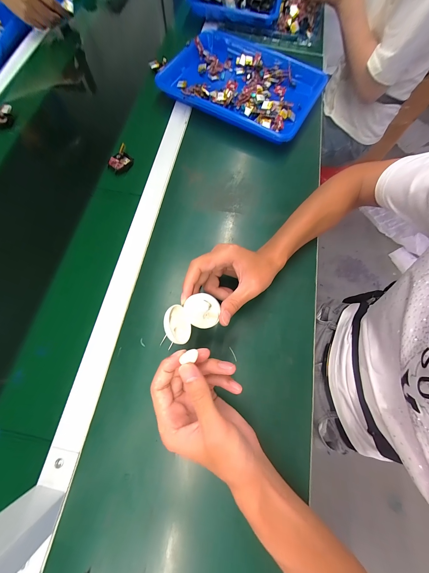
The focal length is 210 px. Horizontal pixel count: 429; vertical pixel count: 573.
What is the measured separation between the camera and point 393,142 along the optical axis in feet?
3.854

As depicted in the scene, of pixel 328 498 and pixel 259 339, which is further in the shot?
pixel 328 498

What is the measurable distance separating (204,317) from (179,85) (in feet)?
1.804

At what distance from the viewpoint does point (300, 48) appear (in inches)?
22.08

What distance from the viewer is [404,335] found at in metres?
0.274

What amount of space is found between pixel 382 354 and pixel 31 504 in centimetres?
51.2

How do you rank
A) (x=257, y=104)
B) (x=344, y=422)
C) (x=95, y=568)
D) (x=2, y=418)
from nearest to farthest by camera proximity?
(x=95, y=568) < (x=2, y=418) < (x=344, y=422) < (x=257, y=104)

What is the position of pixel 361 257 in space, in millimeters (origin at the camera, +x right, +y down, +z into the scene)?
(880, -173, 1239)

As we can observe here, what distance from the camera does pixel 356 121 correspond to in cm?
68.0

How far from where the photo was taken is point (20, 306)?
3.052 ft

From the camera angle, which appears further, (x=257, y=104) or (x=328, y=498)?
(x=328, y=498)

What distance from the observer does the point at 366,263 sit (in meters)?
1.244

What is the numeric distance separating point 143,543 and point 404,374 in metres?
0.379

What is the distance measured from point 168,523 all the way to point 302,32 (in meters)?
1.033

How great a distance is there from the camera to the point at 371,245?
48.60 inches

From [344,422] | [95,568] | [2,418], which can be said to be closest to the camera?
[95,568]

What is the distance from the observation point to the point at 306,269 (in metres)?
0.358

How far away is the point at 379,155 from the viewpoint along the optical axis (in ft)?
3.934

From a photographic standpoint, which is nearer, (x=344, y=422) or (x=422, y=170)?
(x=422, y=170)

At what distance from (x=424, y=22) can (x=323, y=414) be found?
0.830 metres

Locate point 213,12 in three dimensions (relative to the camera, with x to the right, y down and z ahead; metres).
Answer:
(-0.001, -0.719, 0.543)

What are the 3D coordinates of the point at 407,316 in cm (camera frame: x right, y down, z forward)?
(25.5, 3.9, 27.3)

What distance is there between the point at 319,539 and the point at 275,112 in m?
0.682
